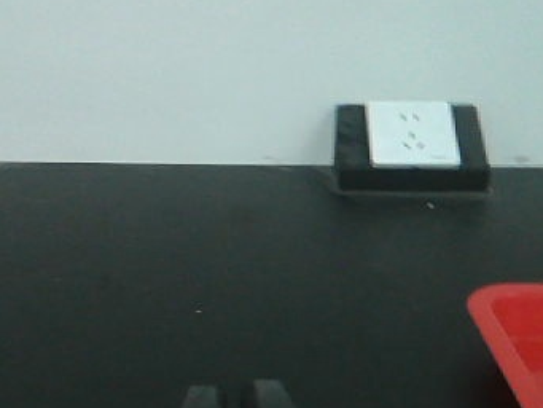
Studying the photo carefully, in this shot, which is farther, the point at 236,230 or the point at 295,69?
the point at 295,69

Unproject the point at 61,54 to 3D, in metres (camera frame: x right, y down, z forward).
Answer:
(-0.222, -0.157, 0.832)

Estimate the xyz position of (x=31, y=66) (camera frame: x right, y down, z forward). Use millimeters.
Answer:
(-255, -146, 837)

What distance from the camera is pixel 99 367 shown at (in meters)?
0.47

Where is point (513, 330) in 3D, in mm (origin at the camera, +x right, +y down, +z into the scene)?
(153, 80, 505)

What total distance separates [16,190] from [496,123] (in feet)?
1.66

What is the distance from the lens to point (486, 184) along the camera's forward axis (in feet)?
2.57

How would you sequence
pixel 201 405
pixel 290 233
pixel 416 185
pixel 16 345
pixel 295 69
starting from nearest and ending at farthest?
1. pixel 201 405
2. pixel 16 345
3. pixel 290 233
4. pixel 416 185
5. pixel 295 69

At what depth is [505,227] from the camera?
2.310 feet

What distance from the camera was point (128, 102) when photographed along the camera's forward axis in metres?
0.85

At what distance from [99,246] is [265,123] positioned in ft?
0.91

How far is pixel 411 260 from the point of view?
2.075ft

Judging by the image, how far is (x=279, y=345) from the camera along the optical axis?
0.50 metres

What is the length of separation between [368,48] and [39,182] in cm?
36.8

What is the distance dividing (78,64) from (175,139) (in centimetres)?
12.9

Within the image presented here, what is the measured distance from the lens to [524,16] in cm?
82.0

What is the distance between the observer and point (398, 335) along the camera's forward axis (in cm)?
51.5

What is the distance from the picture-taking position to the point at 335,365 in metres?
0.48

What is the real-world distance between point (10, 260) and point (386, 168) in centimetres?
36.7

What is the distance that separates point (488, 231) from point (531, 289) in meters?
0.19

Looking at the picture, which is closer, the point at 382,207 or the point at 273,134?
the point at 382,207

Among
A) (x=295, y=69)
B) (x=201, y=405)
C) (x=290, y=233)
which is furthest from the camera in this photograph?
(x=295, y=69)

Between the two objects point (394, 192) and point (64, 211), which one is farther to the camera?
point (394, 192)
